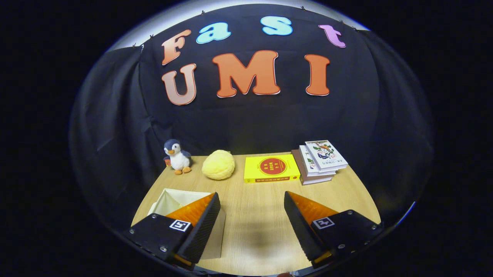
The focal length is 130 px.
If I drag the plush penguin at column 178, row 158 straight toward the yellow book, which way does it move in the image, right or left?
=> right
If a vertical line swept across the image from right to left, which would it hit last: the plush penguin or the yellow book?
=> the plush penguin
